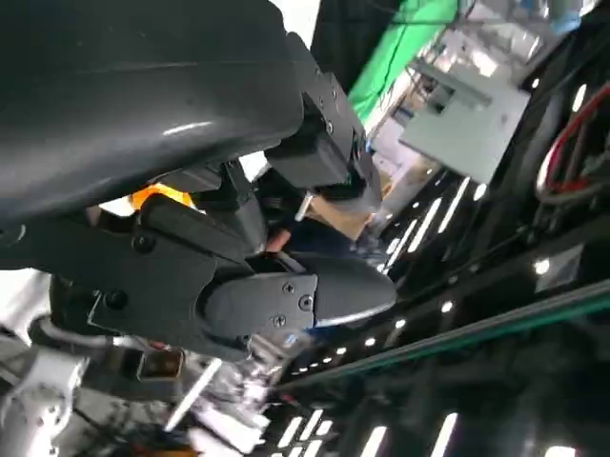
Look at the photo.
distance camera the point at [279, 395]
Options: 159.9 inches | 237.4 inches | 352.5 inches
237.4 inches

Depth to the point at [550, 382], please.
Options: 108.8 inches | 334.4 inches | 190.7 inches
108.8 inches

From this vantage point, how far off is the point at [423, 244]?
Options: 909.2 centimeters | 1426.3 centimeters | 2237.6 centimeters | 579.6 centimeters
579.6 centimeters

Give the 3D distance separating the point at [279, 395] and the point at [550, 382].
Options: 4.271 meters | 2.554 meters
4.271 meters

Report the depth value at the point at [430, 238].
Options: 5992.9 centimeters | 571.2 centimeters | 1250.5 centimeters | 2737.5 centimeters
571.2 centimeters

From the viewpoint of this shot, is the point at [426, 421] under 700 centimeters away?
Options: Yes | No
Yes

